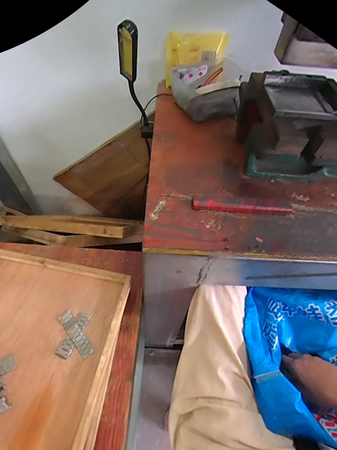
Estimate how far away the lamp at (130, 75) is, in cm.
42.0
